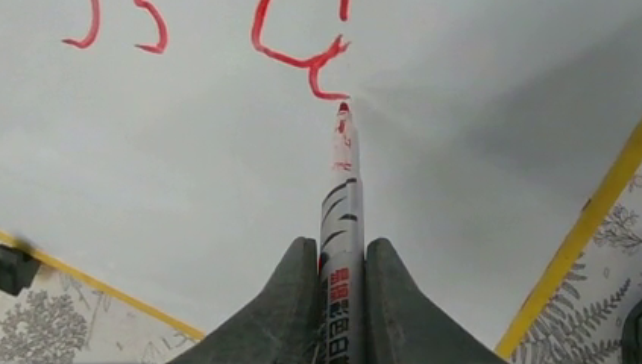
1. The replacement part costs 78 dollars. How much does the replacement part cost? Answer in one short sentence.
The replacement part costs 78 dollars.
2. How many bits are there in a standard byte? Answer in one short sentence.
A standard byte has eight bits.
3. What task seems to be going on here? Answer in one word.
Writing
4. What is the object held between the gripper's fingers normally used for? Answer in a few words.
Writing or drawing
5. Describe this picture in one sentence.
A dark gripper holds a marker over a white surface with red strokes on it, and a leafy pattern shows beyond its yellow edges.
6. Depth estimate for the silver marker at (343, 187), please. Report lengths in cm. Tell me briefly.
Close to 15.6 cm.
